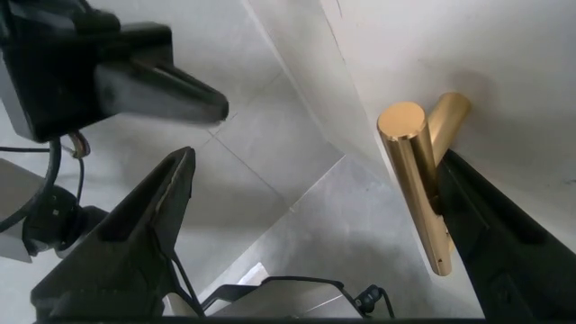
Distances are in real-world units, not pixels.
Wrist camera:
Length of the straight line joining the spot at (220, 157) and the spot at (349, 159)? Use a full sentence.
As the crow flies, the spot at (220, 157) to the spot at (349, 159) is 39.4 cm.
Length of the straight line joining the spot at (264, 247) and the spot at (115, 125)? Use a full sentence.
As the crow flies, the spot at (264, 247) to the spot at (115, 125) is 53.4 cm.
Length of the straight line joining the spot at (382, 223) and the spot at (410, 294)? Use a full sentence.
As the crow flies, the spot at (382, 223) to the spot at (410, 294) is 17.4 cm.
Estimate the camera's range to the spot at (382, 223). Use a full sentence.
From the look of it, the spot at (382, 223) is 75.8 cm from the camera.
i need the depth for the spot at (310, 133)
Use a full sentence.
From the look of it, the spot at (310, 133) is 73.7 cm from the camera.
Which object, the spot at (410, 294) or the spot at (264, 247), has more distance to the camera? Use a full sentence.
Comparing how far the spot at (410, 294) and the spot at (264, 247) are from the camera, the farther is the spot at (264, 247).
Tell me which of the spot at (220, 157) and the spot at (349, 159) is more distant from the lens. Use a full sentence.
Of the spot at (220, 157) and the spot at (349, 159), the one farther from the camera is the spot at (349, 159).
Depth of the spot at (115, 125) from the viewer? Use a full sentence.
From the look of it, the spot at (115, 125) is 53.0 cm from the camera.
